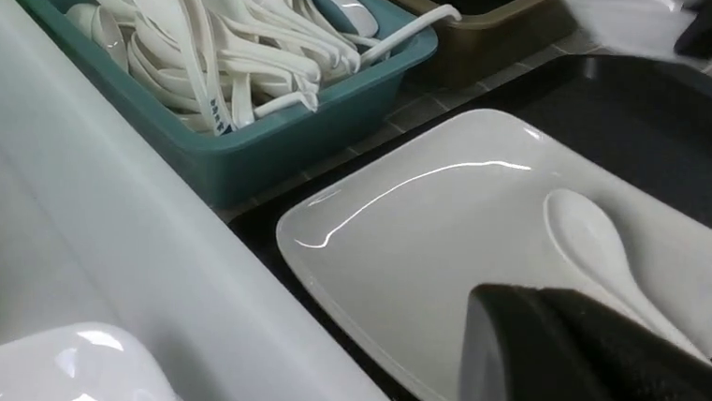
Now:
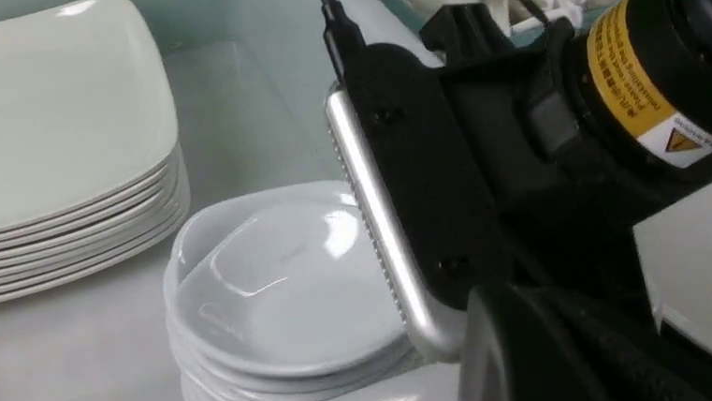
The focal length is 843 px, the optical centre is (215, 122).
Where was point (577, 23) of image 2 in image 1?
[313, 106]
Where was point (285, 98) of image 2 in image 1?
[35, 199]
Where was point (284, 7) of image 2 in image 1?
[21, 106]
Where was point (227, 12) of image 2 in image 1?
out of view
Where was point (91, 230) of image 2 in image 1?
out of view
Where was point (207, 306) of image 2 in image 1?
out of view
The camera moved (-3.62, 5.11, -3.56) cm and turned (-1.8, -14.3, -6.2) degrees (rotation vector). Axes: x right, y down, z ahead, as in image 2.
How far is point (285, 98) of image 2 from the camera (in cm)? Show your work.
Match in image 1: (35, 199)
Lens distortion: small
Without the rotation = (35, 199) rotated by (1.8, 14.3, 6.2) degrees = (242, 163)
Disparity in y = 163 - 98 = 65 px
Pixels from centre = 163 - 122 = 41 px
Depth = (focal length · move down - pixels from centre · move ahead) / disparity = (843 · 5.11 - 41 · (-3.56)) / 65 = (4307.73 - (-145.96)) / 65 = 4453.69 / 65 = 68.5 cm
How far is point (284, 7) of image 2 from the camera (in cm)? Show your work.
Match in image 1: (21, 106)
Lens distortion: small
Without the rotation = (21, 106) rotated by (1.8, 14.3, 6.2) degrees = (238, 71)
Disparity in y = 71 - 7 = 64 px
Pixels from centre = 71 - 122 = -51 px
Depth = (focal length · move down - pixels from centre · move ahead) / disparity = (843 · 5.11 - (-51) · (-3.56)) / 64 = (4307.73 - 181.56) / 64 = 4126.17 / 64 = 64.5 cm
